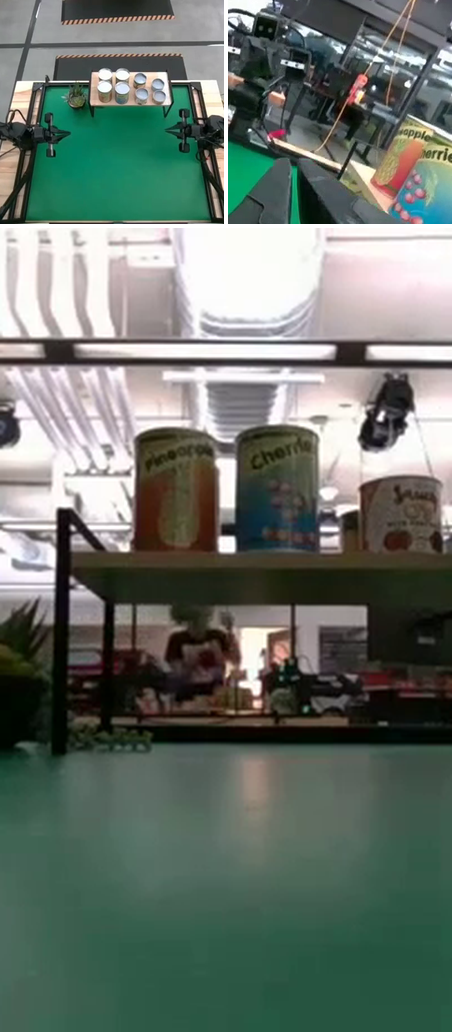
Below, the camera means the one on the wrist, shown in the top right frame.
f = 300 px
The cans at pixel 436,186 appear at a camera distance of 0.31 m.
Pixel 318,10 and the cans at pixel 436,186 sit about 4.64 m from each other.
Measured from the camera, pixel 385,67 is 4.90 m away.
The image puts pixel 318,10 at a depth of 4.65 m.
